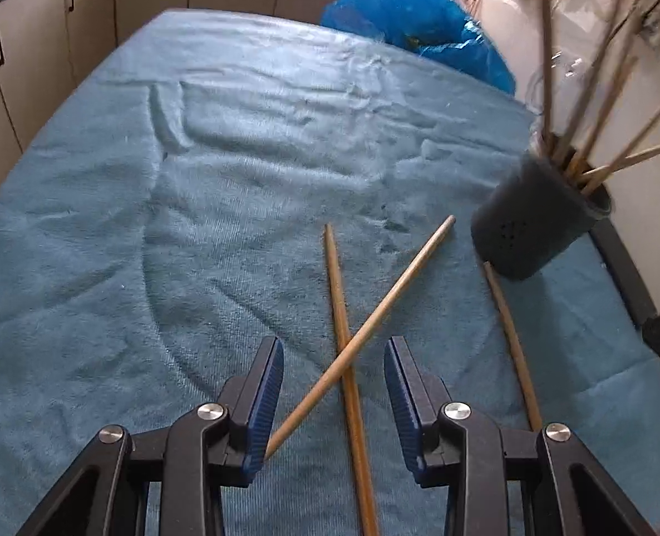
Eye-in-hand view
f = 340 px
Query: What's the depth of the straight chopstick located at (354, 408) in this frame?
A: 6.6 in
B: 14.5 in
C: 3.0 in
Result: A
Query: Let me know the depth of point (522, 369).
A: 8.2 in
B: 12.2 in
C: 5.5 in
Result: A
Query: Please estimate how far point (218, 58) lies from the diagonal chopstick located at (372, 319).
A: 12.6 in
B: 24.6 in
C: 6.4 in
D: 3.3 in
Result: A
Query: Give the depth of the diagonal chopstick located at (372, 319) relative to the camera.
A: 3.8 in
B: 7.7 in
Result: B
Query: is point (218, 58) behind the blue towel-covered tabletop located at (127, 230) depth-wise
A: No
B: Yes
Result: B
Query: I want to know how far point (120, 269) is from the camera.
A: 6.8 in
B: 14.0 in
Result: A
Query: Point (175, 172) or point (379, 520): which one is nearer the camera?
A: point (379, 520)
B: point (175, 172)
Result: A
